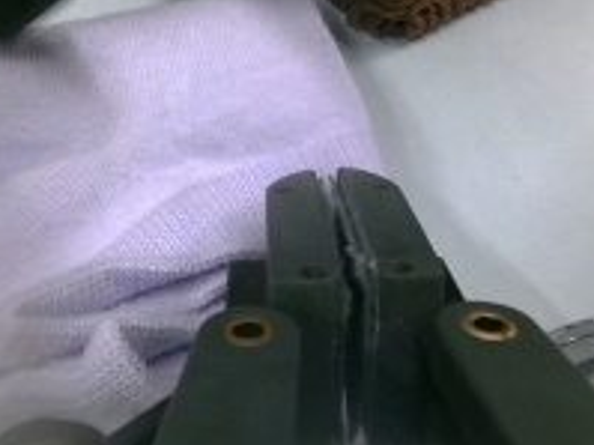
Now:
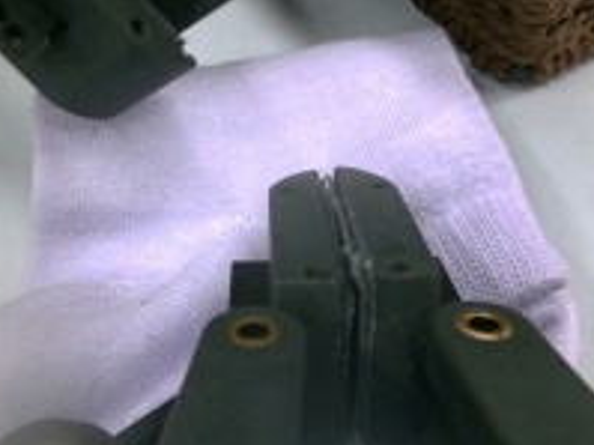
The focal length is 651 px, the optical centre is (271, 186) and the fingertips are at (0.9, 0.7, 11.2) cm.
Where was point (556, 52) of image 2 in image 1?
[423, 6]
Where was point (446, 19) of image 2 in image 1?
out of view
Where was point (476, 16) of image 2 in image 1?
out of view
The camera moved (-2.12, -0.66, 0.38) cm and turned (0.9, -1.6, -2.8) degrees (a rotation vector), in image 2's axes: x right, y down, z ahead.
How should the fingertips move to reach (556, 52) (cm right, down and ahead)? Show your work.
Same point in image 1: (423, 6)
Lens distortion: small
Without the rotation = (423, 6) rotated by (-0.9, 1.6, 2.8) degrees = (450, 24)
Disparity in x = 450 − 556 = -106 px
Pixels from centre = 450 − 271 = 179 px
Depth = (focal length × move right − pixels from centre × move ahead) ÷ disparity = (651 × (-2.12) − 179 × 0.38) ÷ (-106) = (-1380.12 − 68.02) ÷ (-106) = -1448.14 ÷ (-106) = 13.7 cm
Right of the camera = (x − centre x) × depth ÷ focal length = (556 − 271) × 13.7 ÷ 651 = 6.0 cm
Down from the camera = (y − centre y) × depth ÷ focal length = (52 − 186) × 13.7 ÷ 651 = -2.8 cm
From the fingertips = (right, down, depth) − fingertips = (6.0, -2.8, 13.7) − (0.9, 0.7, 11.2) = (5.1, -3.5, 2.5) cm
Between the fingers? no
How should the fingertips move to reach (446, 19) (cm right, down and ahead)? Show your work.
Same point in image 1: out of view, so can't triangulate
Depth by eye ≈ 14.9 cm
Right of the camera = (x − centre x) × depth ÷ focal length = (446 − 271) × 14.9 ÷ 651 = 4.0 cm
Down from the camera = (y − centre y) × depth ÷ focal length = (19 − 186) × 14.9 ÷ 651 = -3.8 cm
From the fingertips = (right, down, depth) − fingertips = (4.0, -3.8, 14.9) − (0.9, 0.7, 11.2) = (3.1, -4.5, 3.7) cm
Between the fingers? no
